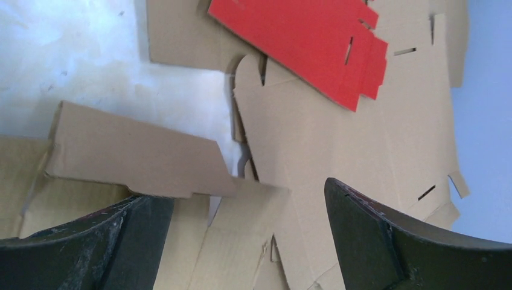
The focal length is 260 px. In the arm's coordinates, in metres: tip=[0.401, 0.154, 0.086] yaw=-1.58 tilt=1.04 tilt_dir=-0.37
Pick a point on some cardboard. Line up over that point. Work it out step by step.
Cardboard: at (112, 149)
Where the gripper would land: (207, 177)
Gap right in the picture ≈ -0.068 m
Gap up in the picture ≈ 0.017 m
Picture right, in the arm's axes = (cos(yaw), sin(yaw)) = (cos(-1.58), sin(-1.58)) = (-0.009, -1.000)
Picture up, in the arm's axes = (-sin(yaw), cos(yaw)) = (1.000, -0.009)
Move = gap right * picture right + gap up * picture up = -0.068 * (-0.009, -1.000) + 0.017 * (1.000, -0.009) = (0.018, 0.068) m
New position = tip + move = (0.401, 0.154) + (0.018, 0.068) = (0.419, 0.222) m
Length of the move = sqrt(0.018^2 + 0.068^2) = 0.070 m
Already lined up (within 0.02 m)? 0.070 >= 0.02, so no
